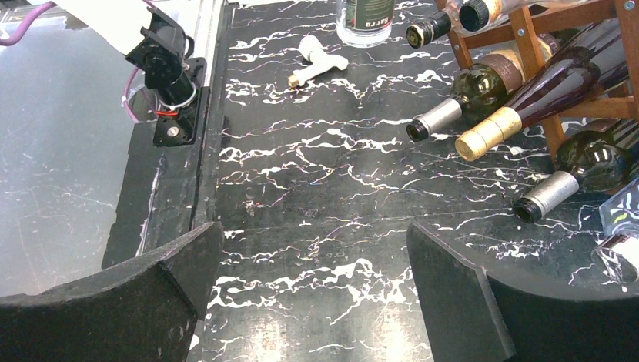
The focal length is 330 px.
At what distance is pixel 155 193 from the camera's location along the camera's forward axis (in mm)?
510

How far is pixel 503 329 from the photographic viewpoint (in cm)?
7.1

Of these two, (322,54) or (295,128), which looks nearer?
(295,128)

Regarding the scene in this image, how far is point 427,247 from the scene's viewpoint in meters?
0.121

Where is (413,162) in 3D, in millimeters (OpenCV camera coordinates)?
(140, -28, 495)

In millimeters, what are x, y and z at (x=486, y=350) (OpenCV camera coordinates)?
(40, 40, 78)

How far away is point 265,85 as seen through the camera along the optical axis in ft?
1.956

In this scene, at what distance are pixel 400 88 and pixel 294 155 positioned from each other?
215 millimetres

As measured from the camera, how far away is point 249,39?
0.659 metres

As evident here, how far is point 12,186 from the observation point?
54.2cm

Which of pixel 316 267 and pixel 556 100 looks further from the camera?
pixel 316 267

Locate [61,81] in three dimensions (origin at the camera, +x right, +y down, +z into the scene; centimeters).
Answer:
(-51.0, -19.7, 65.5)

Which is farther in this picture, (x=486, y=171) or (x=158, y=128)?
(x=158, y=128)

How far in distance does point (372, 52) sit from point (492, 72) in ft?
0.800

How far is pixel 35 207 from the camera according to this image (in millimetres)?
517

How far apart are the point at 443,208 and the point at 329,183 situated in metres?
0.162

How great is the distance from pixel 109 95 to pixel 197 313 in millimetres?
648

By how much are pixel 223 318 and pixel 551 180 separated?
417mm

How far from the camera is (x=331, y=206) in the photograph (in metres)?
0.473

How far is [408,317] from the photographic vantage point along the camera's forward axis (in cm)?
39.5

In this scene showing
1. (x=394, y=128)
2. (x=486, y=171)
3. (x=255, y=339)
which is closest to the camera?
(x=255, y=339)

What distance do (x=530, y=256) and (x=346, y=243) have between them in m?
0.230

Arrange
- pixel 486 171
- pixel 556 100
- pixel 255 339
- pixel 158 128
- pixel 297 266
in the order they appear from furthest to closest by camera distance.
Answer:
pixel 158 128 → pixel 486 171 → pixel 297 266 → pixel 255 339 → pixel 556 100
